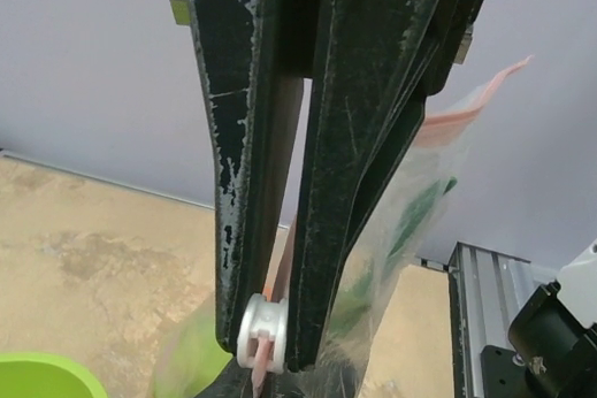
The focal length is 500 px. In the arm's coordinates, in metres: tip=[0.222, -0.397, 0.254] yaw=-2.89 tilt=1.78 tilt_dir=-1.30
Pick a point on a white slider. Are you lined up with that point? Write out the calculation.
White slider: pixel (263, 334)
Where the gripper would land if lowered vertically: below the image
Error right in the image ≈ -0.003 m
Error up in the image ≈ -0.030 m (measured parallel to the ground, though from here the point appears above the landing spot)
Image right, in the arm's axes = (cos(yaw), sin(yaw)) = (cos(-2.89), sin(-2.89)) = (-0.969, -0.249)
Image up, in the arm's axes = (-sin(yaw), cos(yaw)) = (0.249, -0.969)
Move = error right × image right + error up × image up = -0.003 × (-0.969, -0.249) + (-0.030) × (0.249, -0.969) = (-0.005, 0.030) m
New position = tip + move = (0.222, -0.397) + (-0.005, 0.030) = (0.217, -0.367) m
Length of the move = √((-0.005)² + 0.030²) = 0.030 m
Lined up (within 0.02 m)? 0.030 ≥ 0.02, so no
